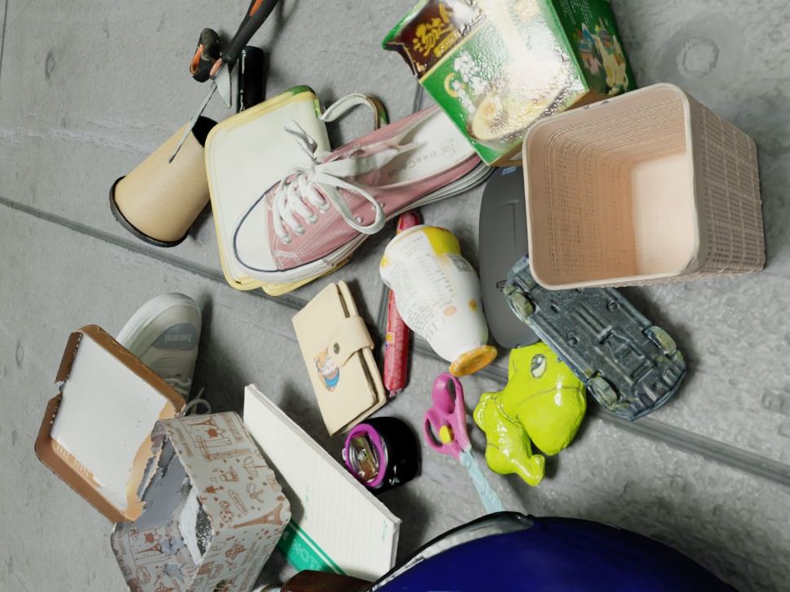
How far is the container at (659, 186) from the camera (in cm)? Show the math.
Opposite edges: (524, 186), (760, 186)
Physical size across the line of sight ~ 12.6 cm
Size in the image = 760 - 524 = 236 px
Focal length ~ 760 px
Depth = focal length * physical size / size in the image = 760 * 12.6 / 236 = 40.6 cm
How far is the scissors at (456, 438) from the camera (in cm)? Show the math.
Opposite edges: (440, 375), (489, 512)
Physical size across the line of sight ~ 10.1 cm
Size in the image = sqrt((489 - 440)**2 + (512 - 375)**2) = 145 px
Depth = focal length * physical size / size in the image = 760 * 10.1 / 145 = 52.9 cm
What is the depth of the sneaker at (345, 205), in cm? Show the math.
Opposite edges: (233, 253), (454, 123)
Physical size across the line of sight ~ 19.0 cm
Size in the image = sqrt((454 - 233)**2 + (253 - 123)**2) = 256 px
Depth = focal length * physical size / size in the image = 760 * 19.0 / 256 = 56.4 cm
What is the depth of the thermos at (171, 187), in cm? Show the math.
Opposite edges: (111, 209), (216, 123)
Physical size across the line of sight ~ 14.2 cm
Size in the image = sqrt((216 - 111)**2 + (209 - 123)**2) = 136 px
Depth = focal length * physical size / size in the image = 760 * 14.2 / 136 = 79.4 cm
